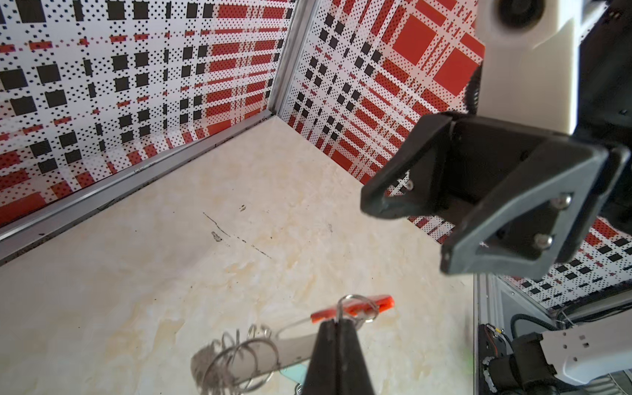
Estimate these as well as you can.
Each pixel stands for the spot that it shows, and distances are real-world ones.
**Point column 540, row 11 to point column 360, row 360, how far?**
Roughly 0.145 meters

**Please report how much more distance separates the camera from point column 181, row 374 than from point column 360, row 360.**
Roughly 0.266 meters

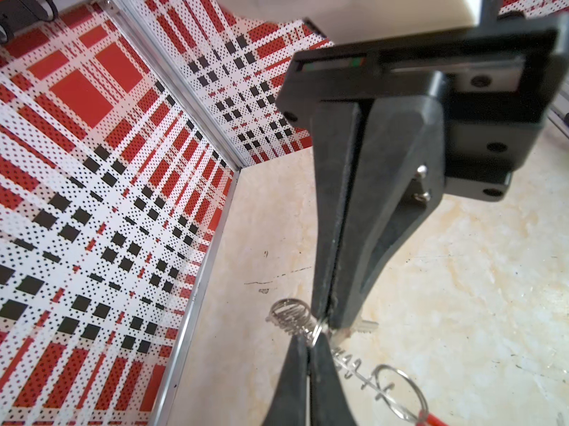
**Point column 94, row 271 to point column 155, row 58, how far?**
Roughly 0.446 meters

**Please report how much more distance separates the camera from point column 155, row 58 than from point column 300, row 60.**
Roughly 0.469 meters

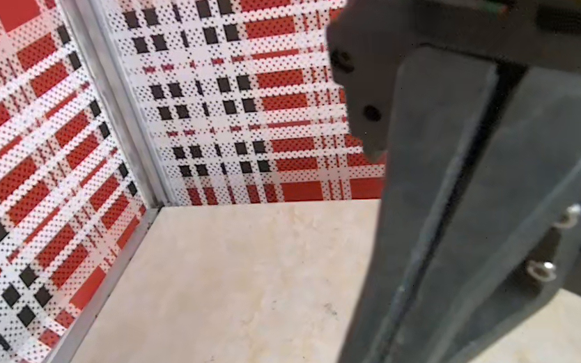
**Point column 238, row 99 to point column 3, row 10, how far?**
Roughly 0.305 meters

**Please report how much more distance separates the camera from point column 238, row 99 than from point column 225, row 276.**
Roughly 0.104 meters

